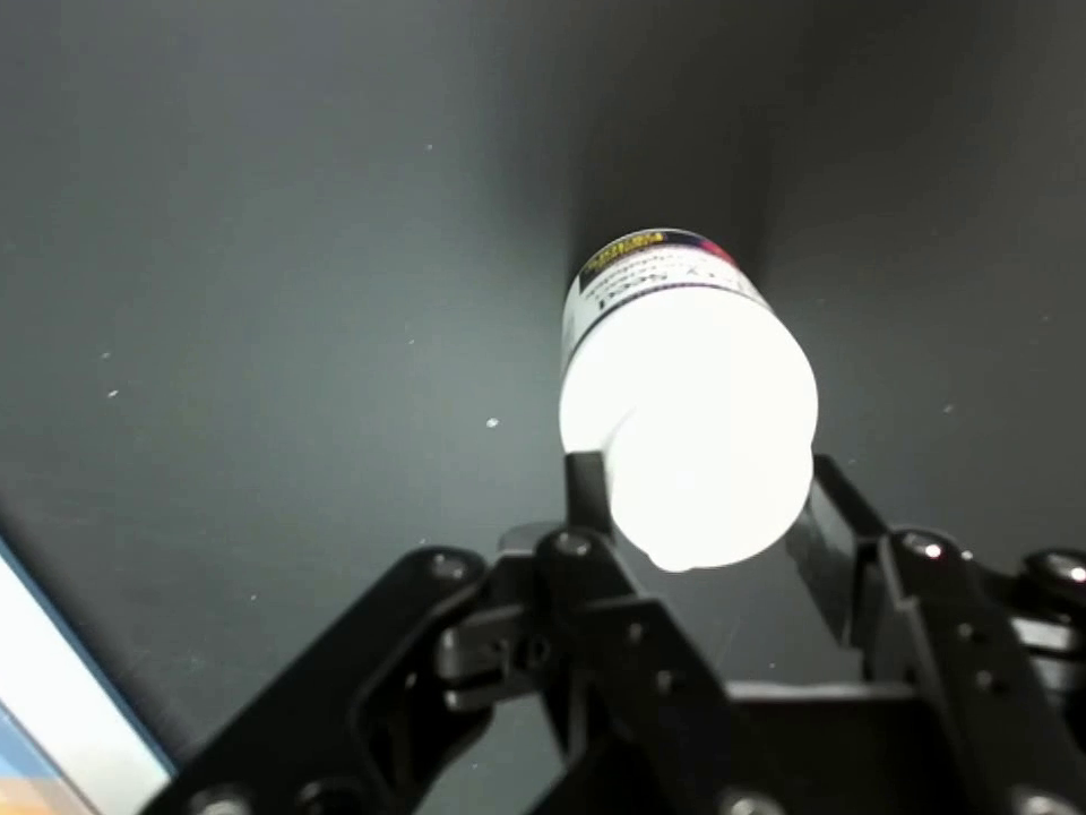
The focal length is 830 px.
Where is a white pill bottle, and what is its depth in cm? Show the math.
Pixel: (683, 358)
Edges: (559, 400), (817, 400)
Size in pixels = 817 - 559 = 258 px
True size ≈ 5.2 cm
Depth = focal length · true size / size in pixels = 830 · 5.2 / 258 = 16.7 cm
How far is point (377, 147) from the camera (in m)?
0.23
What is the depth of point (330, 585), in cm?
29.3
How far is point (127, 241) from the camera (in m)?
0.24
